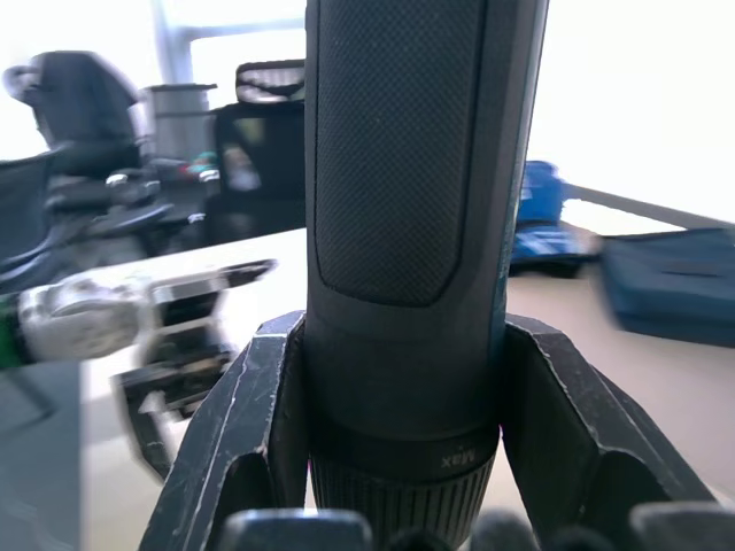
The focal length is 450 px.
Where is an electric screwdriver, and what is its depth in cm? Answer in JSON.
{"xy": [419, 114], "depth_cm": 6.0}
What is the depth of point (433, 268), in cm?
6.5
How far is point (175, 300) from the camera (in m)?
0.293
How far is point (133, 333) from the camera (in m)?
0.340
